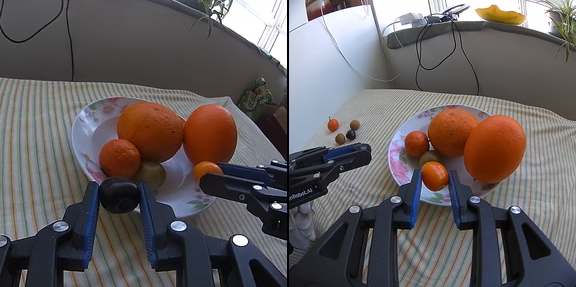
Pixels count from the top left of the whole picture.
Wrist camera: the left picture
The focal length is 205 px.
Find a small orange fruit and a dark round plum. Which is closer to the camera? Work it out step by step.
Small orange fruit: pixel (205, 168), depth: about 15.7 cm
Dark round plum: pixel (119, 197), depth: about 10.6 cm
Compare the depths: 10.6 < 15.7
Closer: dark round plum
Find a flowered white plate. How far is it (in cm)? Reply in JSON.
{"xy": [81, 126], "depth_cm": 21.2}
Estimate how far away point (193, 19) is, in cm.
49.8
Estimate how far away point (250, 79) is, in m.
0.741
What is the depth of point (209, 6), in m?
0.406
